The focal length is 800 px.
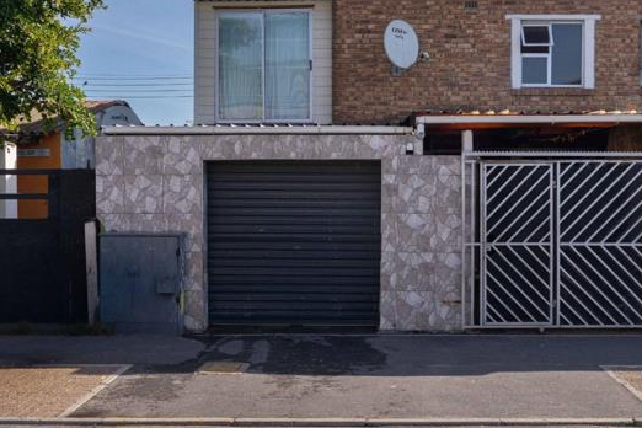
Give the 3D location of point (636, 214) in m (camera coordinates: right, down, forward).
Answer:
(4.51, 0.01, 11.48)

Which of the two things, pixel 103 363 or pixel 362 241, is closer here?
pixel 103 363

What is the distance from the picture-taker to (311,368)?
940 cm

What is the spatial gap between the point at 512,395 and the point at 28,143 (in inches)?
554

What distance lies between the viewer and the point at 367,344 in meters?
10.7

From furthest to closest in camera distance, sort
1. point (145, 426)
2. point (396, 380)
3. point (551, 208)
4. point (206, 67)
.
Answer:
point (206, 67) > point (551, 208) > point (396, 380) > point (145, 426)

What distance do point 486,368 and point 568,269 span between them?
2.80 m

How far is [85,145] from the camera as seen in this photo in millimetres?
20812

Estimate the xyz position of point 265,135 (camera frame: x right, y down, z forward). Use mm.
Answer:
(-814, -1135, 11596)

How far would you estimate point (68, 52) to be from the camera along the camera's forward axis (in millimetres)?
12942

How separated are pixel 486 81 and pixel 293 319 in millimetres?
6094

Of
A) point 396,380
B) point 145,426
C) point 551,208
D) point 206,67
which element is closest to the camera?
point 145,426

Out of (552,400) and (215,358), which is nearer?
(552,400)

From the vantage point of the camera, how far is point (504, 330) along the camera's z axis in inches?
453

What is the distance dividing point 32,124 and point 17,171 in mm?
6719

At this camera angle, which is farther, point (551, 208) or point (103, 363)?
point (551, 208)

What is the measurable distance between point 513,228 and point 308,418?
206 inches

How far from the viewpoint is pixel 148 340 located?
36.0 ft

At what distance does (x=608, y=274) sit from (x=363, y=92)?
5690 millimetres

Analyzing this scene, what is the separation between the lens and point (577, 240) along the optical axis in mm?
11451

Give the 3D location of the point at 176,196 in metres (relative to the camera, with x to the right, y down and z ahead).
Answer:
(-2.10, -0.26, 11.56)

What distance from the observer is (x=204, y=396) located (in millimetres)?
8169

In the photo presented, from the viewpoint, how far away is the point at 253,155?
11629 millimetres
